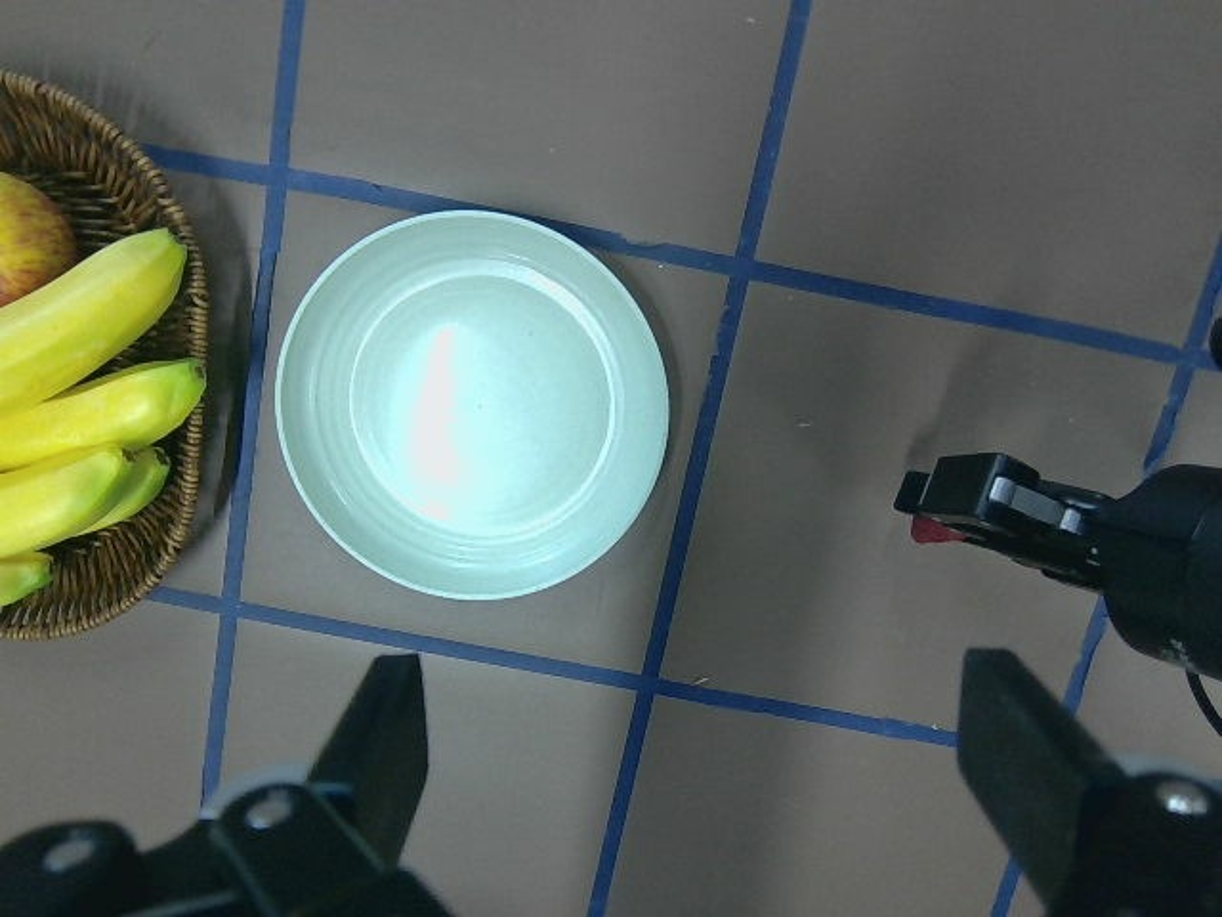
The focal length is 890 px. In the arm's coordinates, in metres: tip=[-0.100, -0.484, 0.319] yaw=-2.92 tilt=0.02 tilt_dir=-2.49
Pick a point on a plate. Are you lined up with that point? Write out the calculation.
Plate: at (472, 405)
Where the gripper would land: (653, 415)
Offset right in the image ≈ -0.093 m
Offset up in the image ≈ 0.004 m
Image right, in the arm's axes = (cos(yaw), sin(yaw)) = (cos(-2.92), sin(-2.92)) = (-0.976, -0.220)
Image up, in the arm's axes = (-sin(yaw), cos(yaw)) = (0.220, -0.976)
Move = offset right · image right + offset up · image up = -0.093 · (-0.976, -0.220) + 0.004 · (0.220, -0.976) = (0.092, 0.017) m
Goal = tip + move = (-0.100, -0.484) + (0.092, 0.017) = (-0.008, -0.467) m
Distance to move = √(0.092² + 0.017²) = 0.094 m
Lined up (within 0.02 m)? 0.094 ≥ 0.02, so no
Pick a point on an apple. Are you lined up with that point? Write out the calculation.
Apple: at (35, 230)
Where the gripper would land: (653, 415)
Offset right in the image ≈ -0.277 m
Offset up in the image ≈ 0.093 m
Image right, in the arm's axes = (cos(yaw), sin(yaw)) = (cos(-2.92), sin(-2.92)) = (-0.976, -0.220)
Image up, in the arm's axes = (-sin(yaw), cos(yaw)) = (0.220, -0.976)
Move = offset right · image right + offset up · image up = -0.277 · (-0.976, -0.220) + 0.093 · (0.220, -0.976) = (0.291, -0.030) m
Goal = tip + move = (-0.100, -0.484) + (0.291, -0.030) = (0.191, -0.514) m
Distance to move = √(0.291² + (-0.030)²) = 0.293 m
Lined up (within 0.02 m)? 0.293 ≥ 0.02, so no
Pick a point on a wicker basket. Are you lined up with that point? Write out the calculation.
Wicker basket: at (58, 142)
Where the gripper would land: (653, 415)
Offset right in the image ≈ -0.285 m
Offset up in the image ≈ 0.137 m
Image right, in the arm's axes = (cos(yaw), sin(yaw)) = (cos(-2.92), sin(-2.92)) = (-0.976, -0.220)
Image up, in the arm's axes = (-sin(yaw), cos(yaw)) = (0.220, -0.976)
Move = offset right · image right + offset up · image up = -0.285 · (-0.976, -0.220) + 0.137 · (0.220, -0.976) = (0.308, -0.071) m
Goal = tip + move = (-0.100, -0.484) + (0.308, -0.071) = (0.208, -0.555) m
Distance to move = √(0.308² + (-0.071)²) = 0.316 m
Lined up (within 0.02 m)? 0.316 ≥ 0.02, so no
